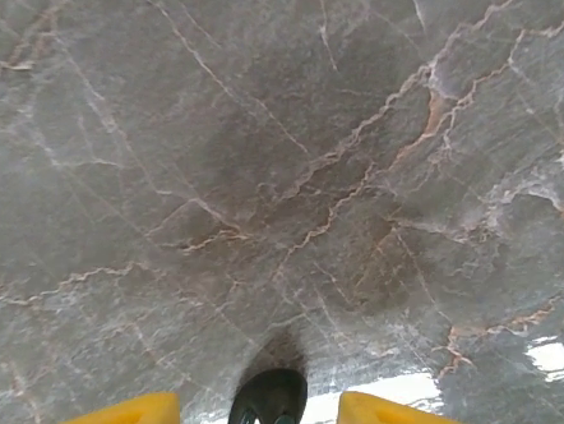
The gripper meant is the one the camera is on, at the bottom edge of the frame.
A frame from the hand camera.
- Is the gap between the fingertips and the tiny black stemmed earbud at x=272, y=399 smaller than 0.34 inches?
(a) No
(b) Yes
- a
